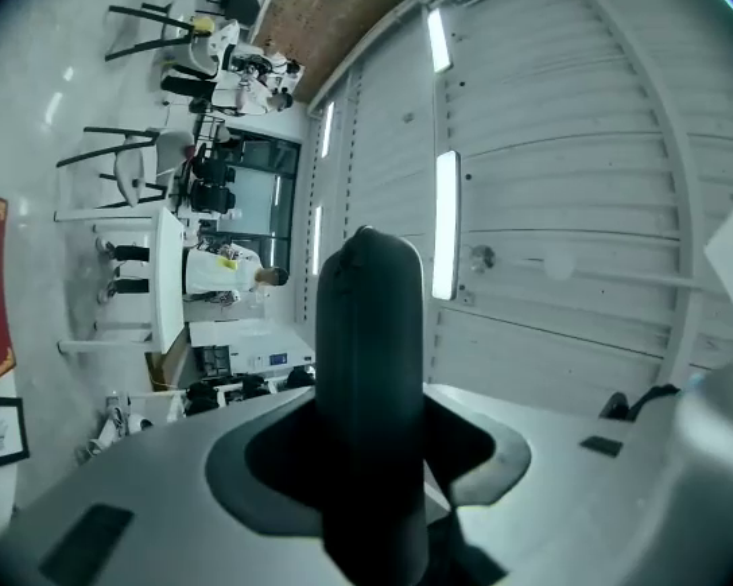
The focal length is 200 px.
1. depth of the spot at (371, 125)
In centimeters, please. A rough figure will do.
271 cm
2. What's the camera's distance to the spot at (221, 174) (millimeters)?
3129 mm
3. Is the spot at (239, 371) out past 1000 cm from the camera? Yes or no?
no
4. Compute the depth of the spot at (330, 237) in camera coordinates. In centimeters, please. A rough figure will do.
344 cm
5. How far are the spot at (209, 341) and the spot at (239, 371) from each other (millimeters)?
1089 mm
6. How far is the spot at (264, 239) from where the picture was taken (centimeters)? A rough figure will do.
452 cm
